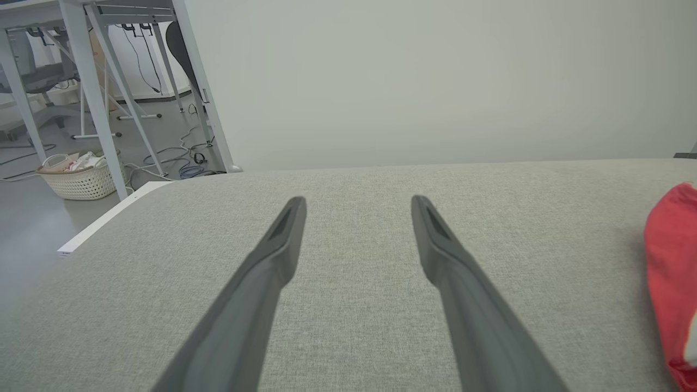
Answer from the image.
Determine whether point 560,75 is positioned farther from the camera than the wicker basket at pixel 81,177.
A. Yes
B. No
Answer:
B
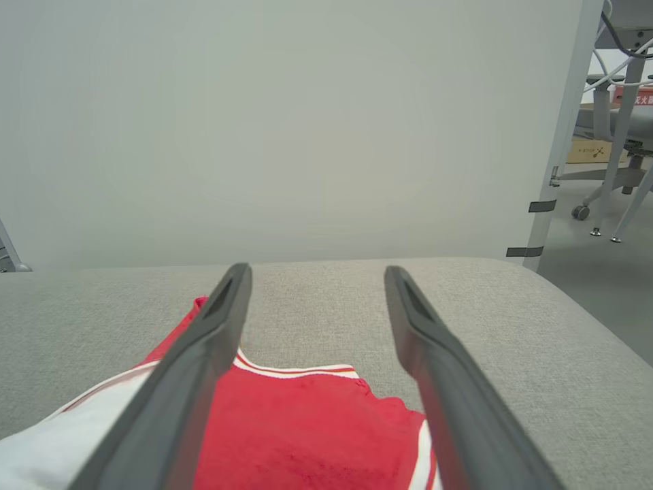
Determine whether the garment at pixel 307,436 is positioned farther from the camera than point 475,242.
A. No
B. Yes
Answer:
A
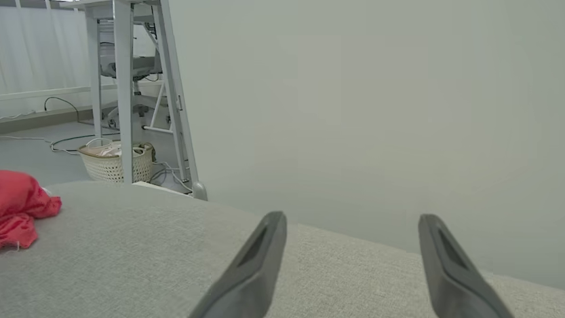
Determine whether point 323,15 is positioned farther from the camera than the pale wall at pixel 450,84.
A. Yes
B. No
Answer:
A
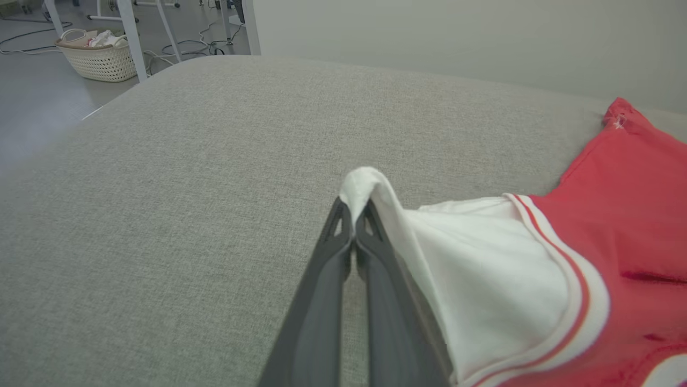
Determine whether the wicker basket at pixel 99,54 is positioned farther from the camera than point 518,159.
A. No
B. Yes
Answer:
B
